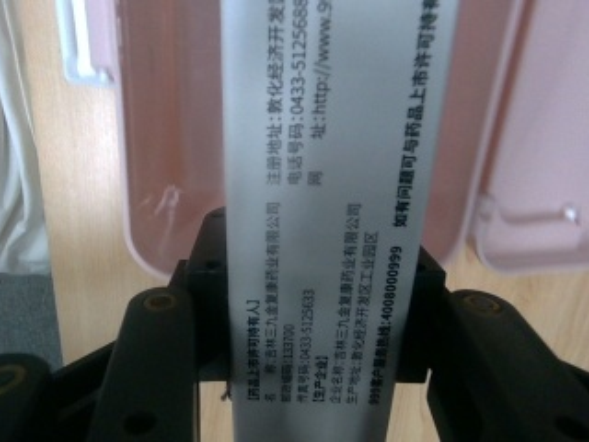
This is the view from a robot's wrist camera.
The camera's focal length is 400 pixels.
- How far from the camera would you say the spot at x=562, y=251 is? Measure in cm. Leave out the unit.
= 36.9
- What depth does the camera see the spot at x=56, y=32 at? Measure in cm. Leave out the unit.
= 24.5
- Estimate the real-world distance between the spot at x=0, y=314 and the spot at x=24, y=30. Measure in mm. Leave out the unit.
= 1060
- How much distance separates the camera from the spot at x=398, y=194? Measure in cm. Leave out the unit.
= 6.5
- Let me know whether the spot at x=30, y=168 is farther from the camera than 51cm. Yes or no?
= No
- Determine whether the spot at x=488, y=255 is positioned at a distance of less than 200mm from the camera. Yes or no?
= No
